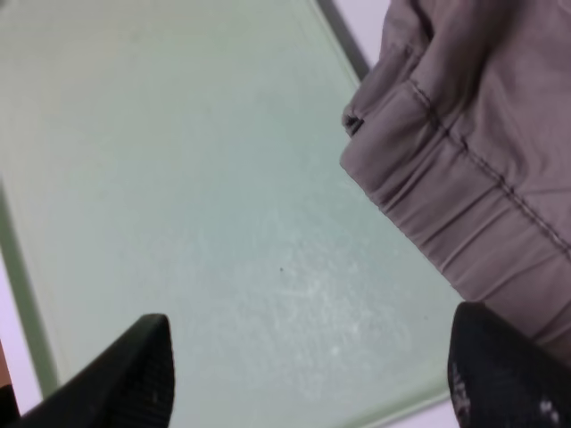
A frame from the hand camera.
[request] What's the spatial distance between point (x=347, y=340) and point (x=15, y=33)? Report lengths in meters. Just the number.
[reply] 0.324
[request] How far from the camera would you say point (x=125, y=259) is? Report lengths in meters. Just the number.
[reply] 0.323
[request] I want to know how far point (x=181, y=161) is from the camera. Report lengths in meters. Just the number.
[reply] 0.314
